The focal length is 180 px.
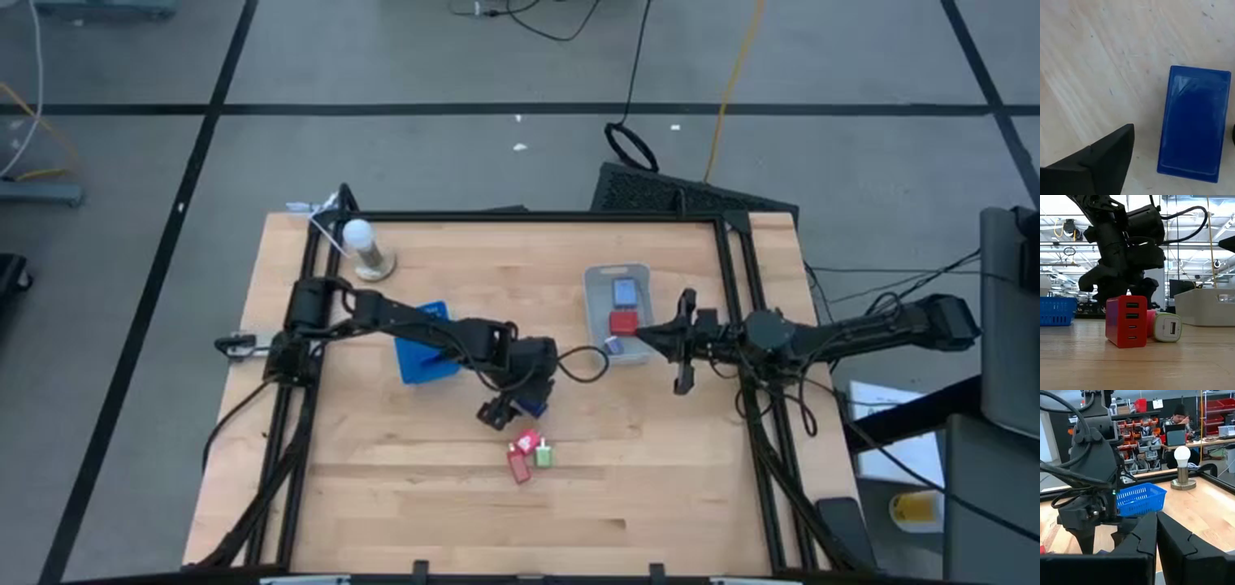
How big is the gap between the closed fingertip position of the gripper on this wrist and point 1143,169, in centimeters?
3.5

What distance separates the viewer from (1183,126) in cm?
8.4

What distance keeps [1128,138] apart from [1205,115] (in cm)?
4.2

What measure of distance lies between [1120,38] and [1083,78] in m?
0.034

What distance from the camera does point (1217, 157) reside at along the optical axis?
80 mm

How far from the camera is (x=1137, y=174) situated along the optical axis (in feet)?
0.356

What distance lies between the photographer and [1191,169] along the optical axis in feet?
0.271

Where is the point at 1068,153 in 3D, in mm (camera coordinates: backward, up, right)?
(-118, -35, -42)

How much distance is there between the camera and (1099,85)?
11.4 cm

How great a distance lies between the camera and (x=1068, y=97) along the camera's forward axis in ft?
0.389

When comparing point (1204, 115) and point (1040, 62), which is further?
point (1040, 62)

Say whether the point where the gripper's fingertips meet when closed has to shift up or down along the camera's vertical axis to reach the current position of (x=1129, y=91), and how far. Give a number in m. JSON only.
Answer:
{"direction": "up", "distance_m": 0.023}

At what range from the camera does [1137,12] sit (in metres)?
0.108

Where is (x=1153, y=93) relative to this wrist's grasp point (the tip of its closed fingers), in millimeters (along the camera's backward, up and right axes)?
(0, 22, -19)

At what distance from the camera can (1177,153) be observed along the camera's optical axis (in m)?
0.084

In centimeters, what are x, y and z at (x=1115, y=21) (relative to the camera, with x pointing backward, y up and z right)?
(-11.1, 4.6, -1.3)

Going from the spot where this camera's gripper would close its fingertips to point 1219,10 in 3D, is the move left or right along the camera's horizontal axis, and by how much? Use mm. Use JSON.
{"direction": "right", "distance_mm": 19}

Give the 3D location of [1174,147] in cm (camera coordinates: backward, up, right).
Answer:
(-8.5, -2.5, 1.8)

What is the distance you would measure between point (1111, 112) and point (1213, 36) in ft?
0.252

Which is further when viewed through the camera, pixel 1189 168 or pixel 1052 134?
pixel 1052 134

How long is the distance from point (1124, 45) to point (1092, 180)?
0.077 meters

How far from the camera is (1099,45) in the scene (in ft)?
0.373

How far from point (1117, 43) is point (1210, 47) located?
56 millimetres

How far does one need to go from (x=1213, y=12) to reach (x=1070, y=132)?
115 millimetres
